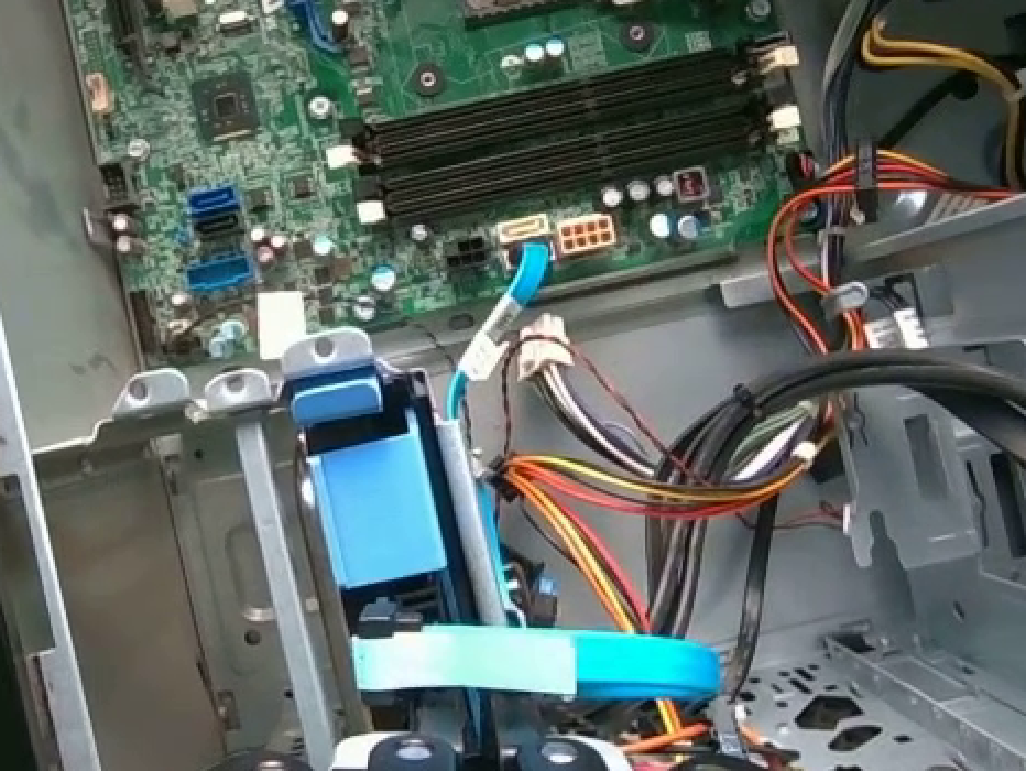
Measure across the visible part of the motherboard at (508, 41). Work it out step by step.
Actual size ≈ 24.5 cm
Edges: (88, 107), (770, 0)
Size in the image = √((770 − 88)² + (107 − 0)²) = 690 px
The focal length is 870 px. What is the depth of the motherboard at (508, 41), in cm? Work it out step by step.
Distance from the camera = focal length × actual size ÷ size in the image = 870 × 24.5 ÷ 690 = 30.9 cm
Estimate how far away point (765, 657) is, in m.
0.315
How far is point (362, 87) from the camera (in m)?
0.309
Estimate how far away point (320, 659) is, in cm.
17.0
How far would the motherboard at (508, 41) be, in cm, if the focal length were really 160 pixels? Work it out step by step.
Distance from the camera = focal length × actual size ÷ size in the image = 160 × 24.5 ÷ 690 = 5.7 cm
